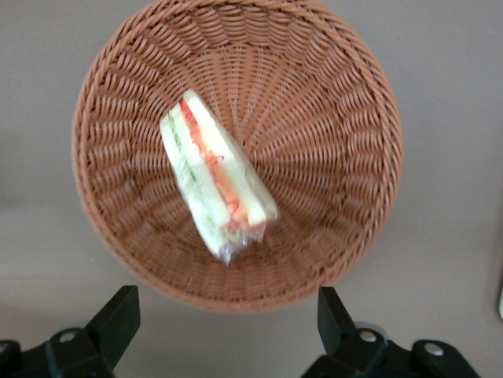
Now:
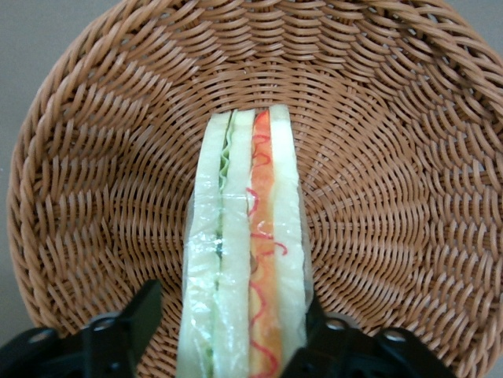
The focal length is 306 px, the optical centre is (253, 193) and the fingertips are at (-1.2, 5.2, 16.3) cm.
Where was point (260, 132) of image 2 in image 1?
[186, 112]
